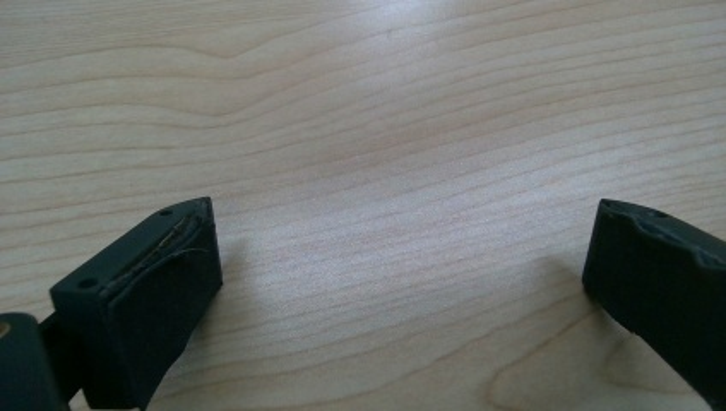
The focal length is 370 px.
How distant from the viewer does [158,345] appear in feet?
0.210

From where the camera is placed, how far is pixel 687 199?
4.15 inches

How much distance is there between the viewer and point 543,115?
0.117 m

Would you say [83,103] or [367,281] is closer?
[367,281]

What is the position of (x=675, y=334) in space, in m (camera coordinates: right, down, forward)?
(0.052, 0.021, 0.061)

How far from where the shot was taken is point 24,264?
0.100 metres

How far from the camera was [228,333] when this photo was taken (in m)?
0.093

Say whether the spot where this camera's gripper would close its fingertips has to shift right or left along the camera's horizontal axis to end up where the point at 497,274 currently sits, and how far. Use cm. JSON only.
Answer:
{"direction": "right", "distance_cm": 2.6}

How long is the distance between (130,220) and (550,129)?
0.419 ft

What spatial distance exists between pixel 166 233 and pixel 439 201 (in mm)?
69

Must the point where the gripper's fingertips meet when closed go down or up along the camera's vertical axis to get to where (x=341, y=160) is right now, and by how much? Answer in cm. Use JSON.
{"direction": "up", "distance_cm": 2.1}

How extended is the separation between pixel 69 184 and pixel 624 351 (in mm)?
158

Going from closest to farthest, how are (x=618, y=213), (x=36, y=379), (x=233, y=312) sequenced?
(x=36, y=379)
(x=618, y=213)
(x=233, y=312)

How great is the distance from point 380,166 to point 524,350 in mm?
61

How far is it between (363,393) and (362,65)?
100 mm

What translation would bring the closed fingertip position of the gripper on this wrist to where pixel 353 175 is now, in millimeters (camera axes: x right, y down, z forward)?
(-12, -16, -4)

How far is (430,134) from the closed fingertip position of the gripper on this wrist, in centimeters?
3.2

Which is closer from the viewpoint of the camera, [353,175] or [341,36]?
[353,175]

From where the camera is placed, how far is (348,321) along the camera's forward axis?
0.094 metres

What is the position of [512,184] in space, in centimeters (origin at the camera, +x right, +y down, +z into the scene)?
(4.4, -0.6, 10.8)

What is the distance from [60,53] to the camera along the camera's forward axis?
13.0 cm

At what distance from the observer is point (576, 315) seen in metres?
0.094

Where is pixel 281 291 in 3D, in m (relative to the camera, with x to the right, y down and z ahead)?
(-0.021, 0.022, 0.097)

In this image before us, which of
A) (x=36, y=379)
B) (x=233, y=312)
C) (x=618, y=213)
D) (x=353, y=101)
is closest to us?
(x=36, y=379)

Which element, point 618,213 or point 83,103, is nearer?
point 618,213

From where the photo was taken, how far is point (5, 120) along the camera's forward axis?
0.118 m

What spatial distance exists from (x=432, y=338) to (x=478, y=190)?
4.3 cm
